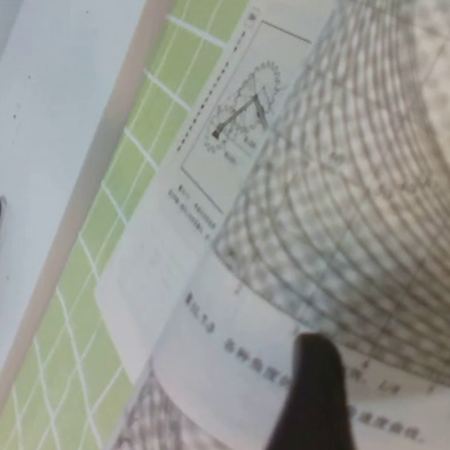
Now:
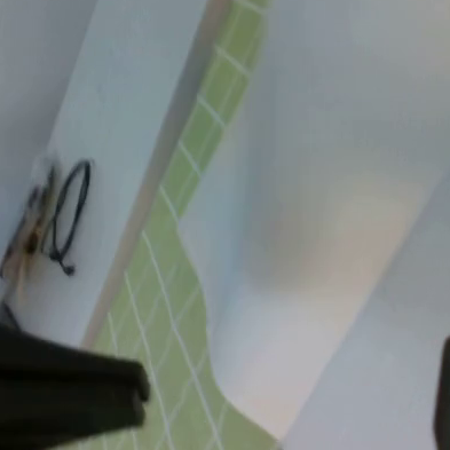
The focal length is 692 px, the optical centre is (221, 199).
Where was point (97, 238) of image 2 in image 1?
[5, 291]
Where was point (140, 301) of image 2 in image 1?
[50, 377]
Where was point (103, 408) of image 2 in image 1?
out of view
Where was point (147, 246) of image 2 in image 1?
[60, 308]
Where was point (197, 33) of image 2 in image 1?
[125, 60]
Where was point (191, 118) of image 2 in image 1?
[117, 157]
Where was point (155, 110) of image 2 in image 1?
[75, 145]
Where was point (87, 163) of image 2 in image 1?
out of view
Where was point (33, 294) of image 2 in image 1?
out of view
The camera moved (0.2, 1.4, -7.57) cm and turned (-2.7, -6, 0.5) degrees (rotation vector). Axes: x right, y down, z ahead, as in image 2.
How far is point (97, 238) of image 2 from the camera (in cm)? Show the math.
Same point in image 1: (5, 291)
Lens distortion: small
Corrected for the turn = (5, 291) rotated by (2.7, 6, -0.5) degrees = (84, 258)
Shift in y = 258 - 238 = 20 px
Pixels from centre = 258 - 199 = 59 px
Depth = (focal length * move down - pixels from centre * move ahead) / shift = (692 * 1.4 - 59 * (-7.57)) / 20 = (968.8 - (-446.63)) / 20 = 1415.43 / 20 = 70.8 cm
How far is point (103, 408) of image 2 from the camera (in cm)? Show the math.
Same point in image 1: out of view, so can't triangulate
Depth by eye: about 19.8 cm
